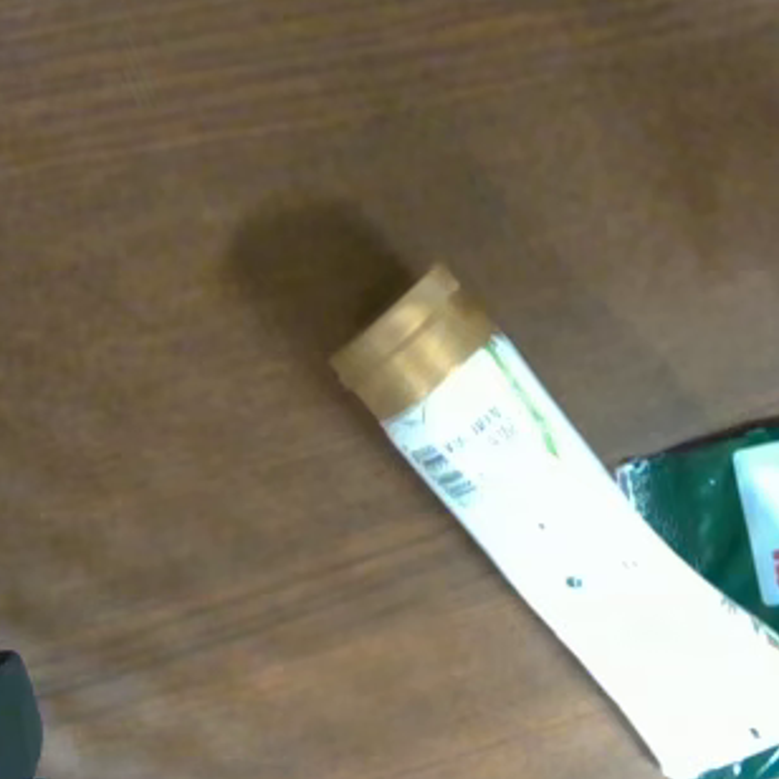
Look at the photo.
Question: Okay, and how long is the gold cap? Use inches. Digits only.
Answer: 1.7

Question: The gold cap: how wide? Use inches. Digits only.
Answer: 1.0

Question: What's the distance from my viewpoint to the barcode at (448, 479)? Use inches. Digits only.
Answer: 9.9

